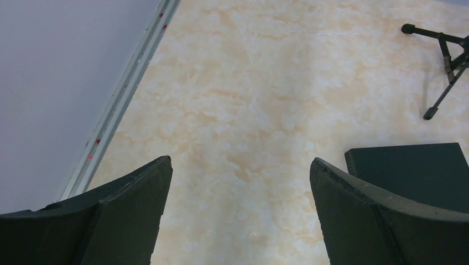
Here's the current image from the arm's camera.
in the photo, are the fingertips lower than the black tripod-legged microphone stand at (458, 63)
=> Yes.
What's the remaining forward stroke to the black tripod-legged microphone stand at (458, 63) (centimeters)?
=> I'd say 25.4 cm.
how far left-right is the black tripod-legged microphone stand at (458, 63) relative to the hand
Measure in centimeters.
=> Just about 35.8 cm right.
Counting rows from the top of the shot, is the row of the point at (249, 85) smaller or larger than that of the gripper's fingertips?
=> The row number is smaller for the point at (249, 85).
